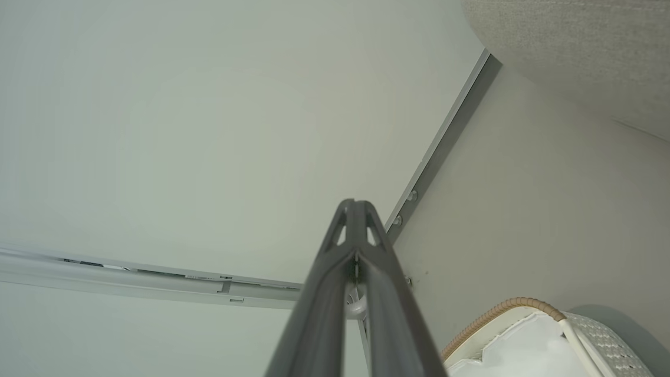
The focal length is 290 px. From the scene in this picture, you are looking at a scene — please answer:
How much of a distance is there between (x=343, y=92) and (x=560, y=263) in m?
0.51

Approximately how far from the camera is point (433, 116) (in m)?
0.69

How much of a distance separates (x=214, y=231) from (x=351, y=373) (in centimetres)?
51.7

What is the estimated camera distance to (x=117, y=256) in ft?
2.60

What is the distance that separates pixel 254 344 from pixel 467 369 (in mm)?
500

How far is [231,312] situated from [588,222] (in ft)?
2.60

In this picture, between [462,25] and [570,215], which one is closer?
[570,215]

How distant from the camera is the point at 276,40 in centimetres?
56.0

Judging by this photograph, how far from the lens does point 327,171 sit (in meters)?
0.74

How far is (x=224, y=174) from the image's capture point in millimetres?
704

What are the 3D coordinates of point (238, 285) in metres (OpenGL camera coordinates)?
(-0.287, -0.289, -0.878)

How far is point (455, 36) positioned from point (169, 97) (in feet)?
1.97

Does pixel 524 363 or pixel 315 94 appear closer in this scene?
pixel 524 363

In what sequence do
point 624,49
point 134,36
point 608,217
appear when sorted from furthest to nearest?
point 134,36
point 608,217
point 624,49

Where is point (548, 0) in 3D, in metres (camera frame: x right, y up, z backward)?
(0.159, 0.141, -0.201)

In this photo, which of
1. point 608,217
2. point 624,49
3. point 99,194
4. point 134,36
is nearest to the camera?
point 624,49

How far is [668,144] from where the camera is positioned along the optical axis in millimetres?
343

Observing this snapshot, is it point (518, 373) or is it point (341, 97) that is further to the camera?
point (341, 97)

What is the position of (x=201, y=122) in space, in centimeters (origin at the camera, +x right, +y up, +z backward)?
(-28.6, 14.2, -62.6)

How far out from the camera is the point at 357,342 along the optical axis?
0.82 metres

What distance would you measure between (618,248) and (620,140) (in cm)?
16.0

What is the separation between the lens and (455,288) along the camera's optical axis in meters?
0.65

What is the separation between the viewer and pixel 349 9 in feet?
1.79
